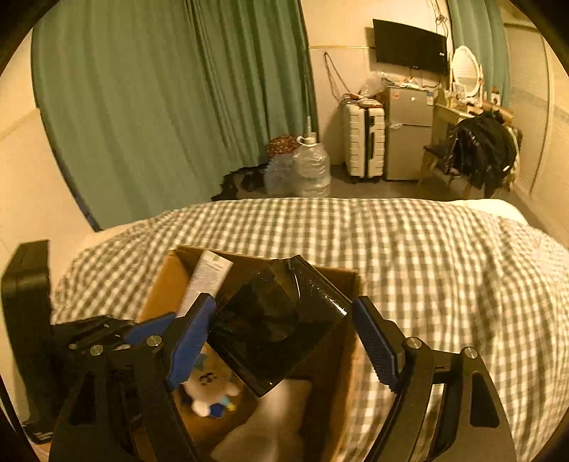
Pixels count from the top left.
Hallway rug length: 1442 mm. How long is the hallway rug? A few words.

1442 mm

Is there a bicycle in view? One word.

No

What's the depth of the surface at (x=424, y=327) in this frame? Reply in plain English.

The surface at (x=424, y=327) appears at a camera distance of 0.188 meters.

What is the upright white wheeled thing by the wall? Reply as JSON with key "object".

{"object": "suitcase"}

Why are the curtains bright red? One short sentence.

The curtains are green, not red.

